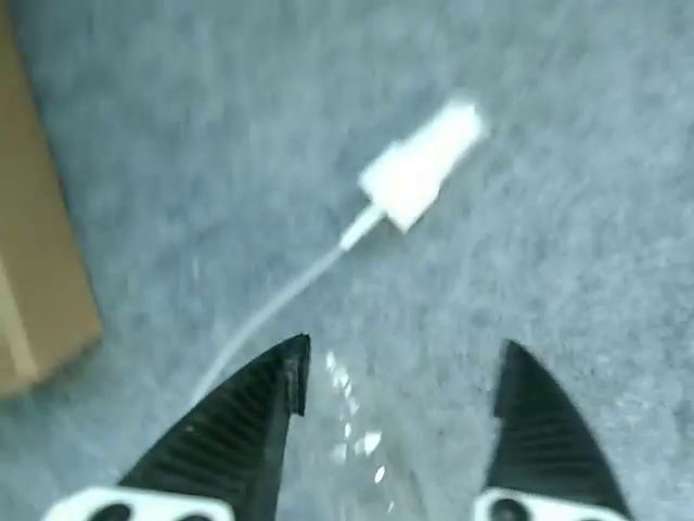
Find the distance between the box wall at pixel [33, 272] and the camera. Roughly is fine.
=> About 0.15 m from the camera.
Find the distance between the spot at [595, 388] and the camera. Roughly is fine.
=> About 0.18 m from the camera.
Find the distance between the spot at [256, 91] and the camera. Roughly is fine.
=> About 0.16 m from the camera.
